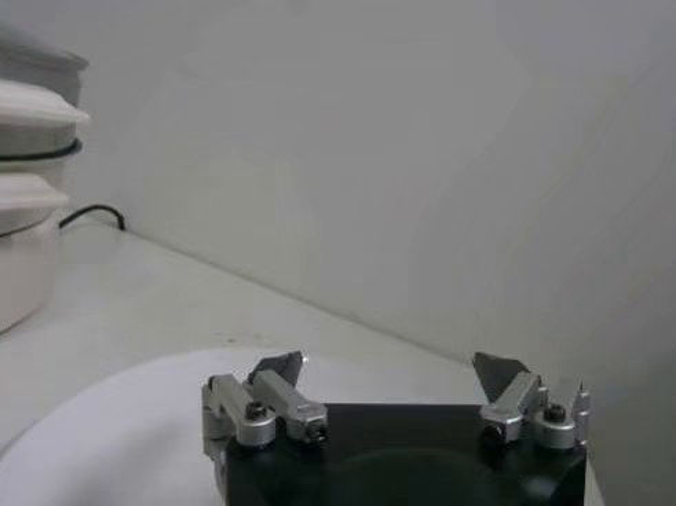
What's the camera depth reading for pixel (116, 46)? [cm] Round it. Write numbers in words.
Sixty-two centimetres.
What is the depth value of the white plate @ (103, 431)? [cm] Round it. Write numbers in words.
Twenty-eight centimetres.
Find the real distance, not the image one, between the white plate @ (103, 431) and pixel (6, 66). [cm] Round it. Write numbers in words.
Twenty-three centimetres.
Looking at this photo, is pixel (103, 359) or pixel (591, 253) farther from where the picture was taken?
Pixel (591, 253).
Tell which is farther away: pixel (314, 308) or pixel (545, 101).
Pixel (314, 308).
